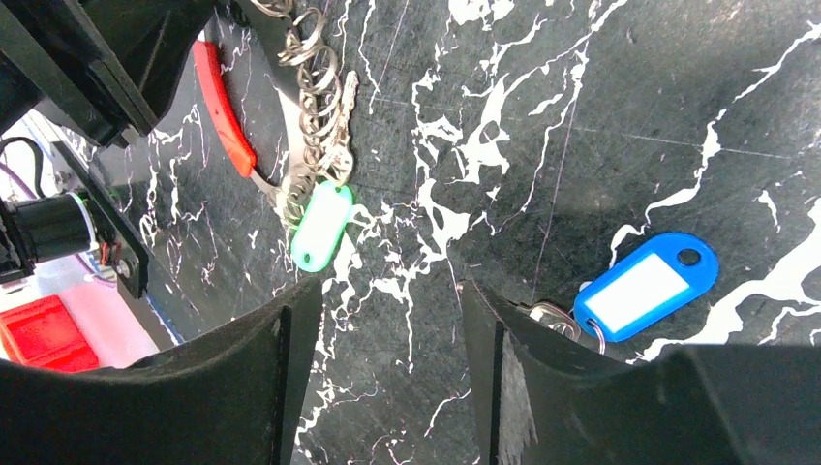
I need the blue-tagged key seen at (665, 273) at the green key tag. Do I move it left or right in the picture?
left
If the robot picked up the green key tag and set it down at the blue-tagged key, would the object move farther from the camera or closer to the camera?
closer
